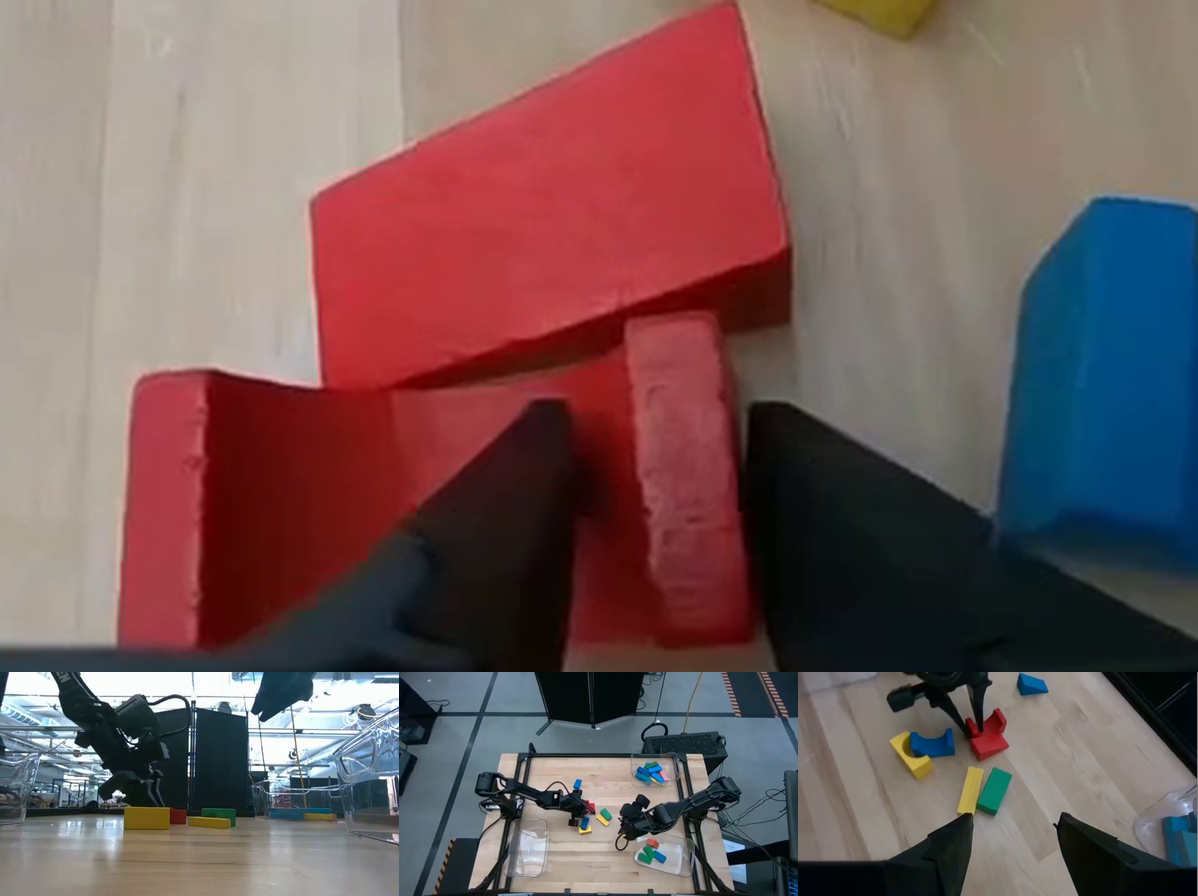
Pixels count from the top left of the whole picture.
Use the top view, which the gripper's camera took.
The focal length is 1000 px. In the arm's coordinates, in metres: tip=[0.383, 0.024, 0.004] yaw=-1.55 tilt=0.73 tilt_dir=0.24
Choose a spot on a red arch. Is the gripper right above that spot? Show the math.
Red arch: at (680, 479)
Going straight down, the gripper lands at: (665, 460)
Offset right in the image ≈ 0.004 m
Offset up in the image ≈ -0.006 m
Image right, in the arm's axes = (cos(yaw), sin(yaw)) = (cos(-1.55), sin(-1.55)) = (0.021, -1.000)
Image up, in the arm's axes = (-sin(yaw), cos(yaw)) = (1.000, 0.021)
Move = offset right · image right + offset up · image up = 0.004 · (0.021, -1.000) + (-0.006) · (1.000, 0.021) = (-0.006, -0.004) m
New position = tip + move = (0.383, 0.024) + (-0.006, -0.004) = (0.377, 0.020) m
Distance to move = √((-0.006)² + (-0.004)²) = 0.007 m
Lined up (within 0.02 m)? 0.007 < 0.02, so yes
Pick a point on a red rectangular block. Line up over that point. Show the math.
Red rectangular block: at (551, 201)
Going straight down, the gripper lands at: (665, 460)
Offset right in the image ≈ -0.010 m
Offset up in the image ≈ 0.027 m
Image right, in the arm's axes = (cos(yaw), sin(yaw)) = (cos(-1.55), sin(-1.55)) = (0.021, -1.000)
Image up, in the arm's axes = (-sin(yaw), cos(yaw)) = (1.000, 0.021)
Move = offset right · image right + offset up · image up = -0.010 · (0.021, -1.000) + 0.027 · (1.000, 0.021) = (0.027, 0.011) m
New position = tip + move = (0.383, 0.024) + (0.027, 0.011) = (0.410, 0.035) m
Distance to move = √(0.027² + 0.011²) = 0.029 m
Already lined up (within 0.02 m)? 0.029 ≥ 0.02, so no
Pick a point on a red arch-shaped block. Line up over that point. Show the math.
Red arch-shaped block: at (273, 507)
Going straight down, the gripper lands at: (665, 460)
Offset right in the image ≈ -0.039 m
Offset up in the image ≈ -0.006 m
Image right, in the arm's axes = (cos(yaw), sin(yaw)) = (cos(-1.55), sin(-1.55)) = (0.021, -1.000)
Image up, in the arm's axes = (-sin(yaw), cos(yaw)) = (1.000, 0.021)
Move = offset right · image right + offset up · image up = -0.039 · (0.021, -1.000) + (-0.006) · (1.000, 0.021) = (-0.007, 0.039) m
New position = tip + move = (0.383, 0.024) + (-0.007, 0.039) = (0.376, 0.063) m
Distance to move = √((-0.007)² + 0.039²) = 0.040 m
Already lined up (within 0.02 m)? 0.040 ≥ 0.02, so no
